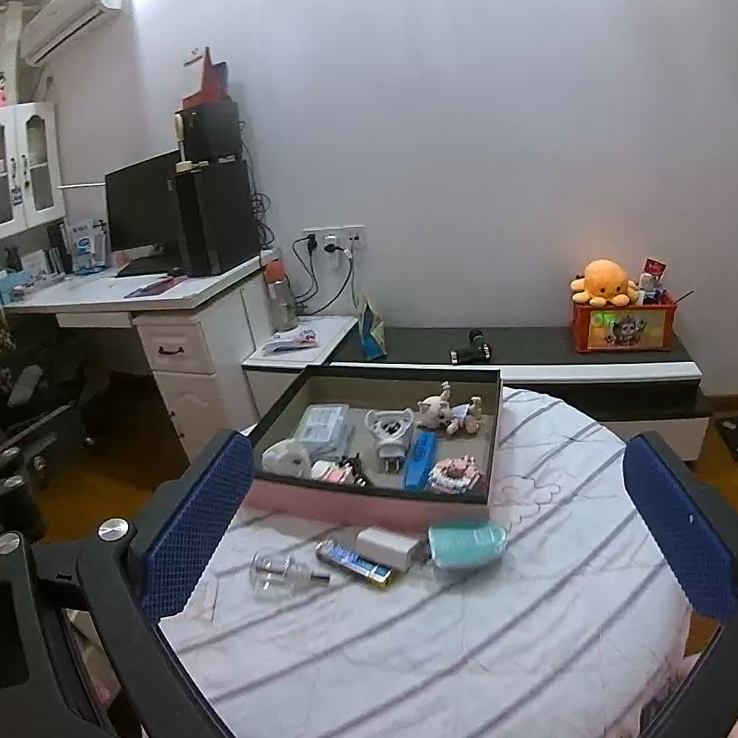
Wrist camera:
Q: To slide the orange plush away from the centre of the photo, which side of it should I push, left or right?
A: right B: left
A: B
Q: Splitting the image down the middle, would the left piece hold less or more of the orange plush than the right piece?
A: less B: more
A: A
